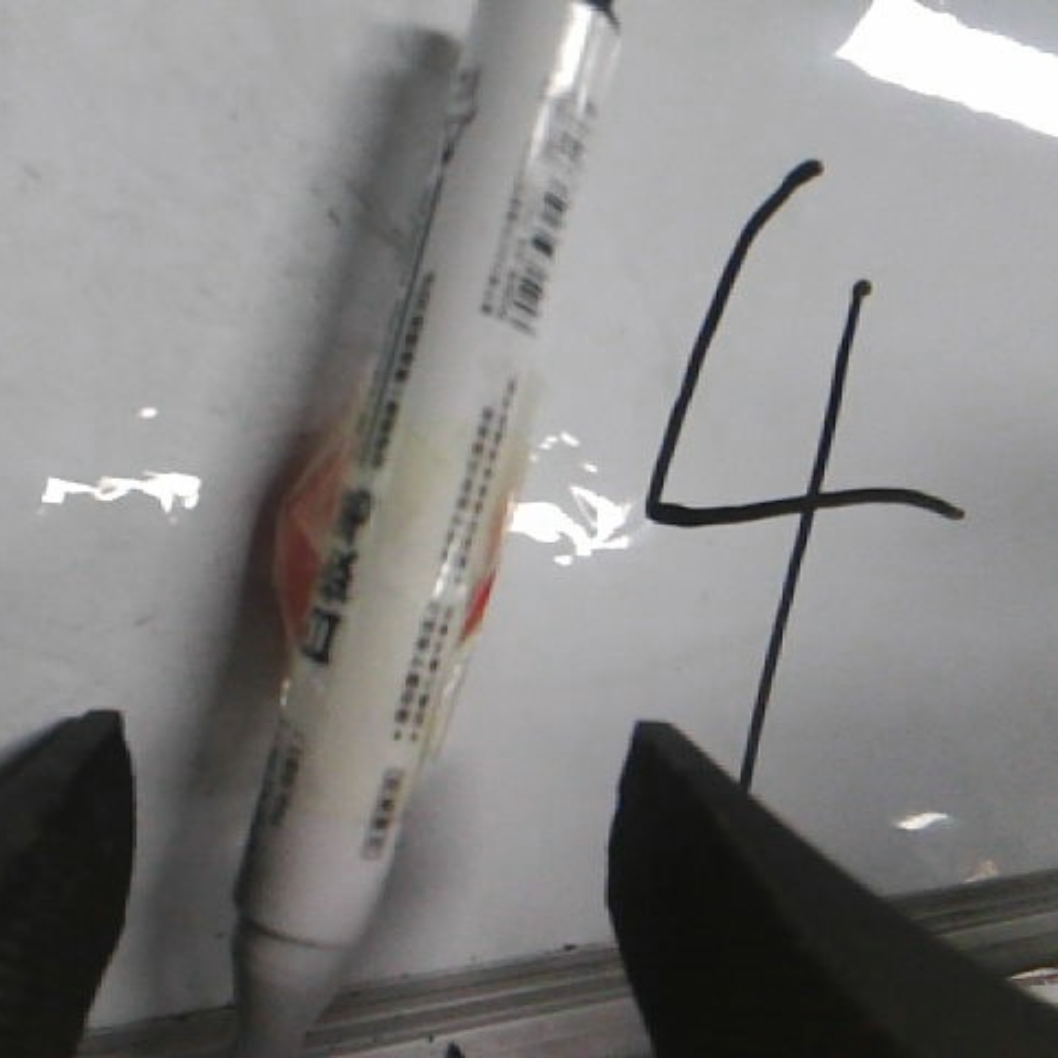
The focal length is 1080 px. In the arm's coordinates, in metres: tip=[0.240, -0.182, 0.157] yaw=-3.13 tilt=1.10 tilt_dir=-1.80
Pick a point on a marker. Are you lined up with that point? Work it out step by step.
Marker: at (404, 505)
Spot straight below the gripper: (373, 794)
Error right in the image ≈ -0.007 m (as if seen from straight overhead; perspective puts the point's pixel right of the landing spot)
Error up in the image ≈ 0.022 m
Image right, in the arm's axes = (cos(yaw), sin(yaw)) = (cos(-3.13), sin(-3.13)) = (-1.000, -0.012)
Image up, in the arm's axes = (-sin(yaw), cos(yaw)) = (0.012, -1.000)
Move = error right · image right + error up · image up = -0.007 · (-1.000, -0.012) + 0.022 · (0.012, -1.000) = (0.007, -0.022) m
Target = tip + move = (0.240, -0.182) + (0.007, -0.022) = (0.247, -0.204) m
Length of the move = √(0.007² + (-0.022)²) = 0.023 m
Lined up (within 0.02 m)? 0.023 ≥ 0.02, so no
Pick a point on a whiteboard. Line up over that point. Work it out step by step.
Whiteboard: at (36, 274)
Spot straight below the gripper: (373, 794)
Error right in the image ≈ -0.049 m
Error up in the image ≈ 0.042 m
Image right, in the arm's axes = (cos(yaw), sin(yaw)) = (cos(-3.13), sin(-3.13)) = (-1.000, -0.012)
Image up, in the arm's axes = (-sin(yaw), cos(yaw)) = (0.012, -1.000)
Move = error right · image right + error up · image up = -0.049 · (-1.000, -0.012) + 0.042 · (0.012, -1.000) = (0.050, -0.041) m
Target = tip + move = (0.240, -0.182) + (0.050, -0.041) = (0.290, -0.223) m
Length of the move = √(0.050² + (-0.041)²) = 0.065 m
Lined up before the move (within 0.02 m)? 0.065 ≥ 0.02, so no
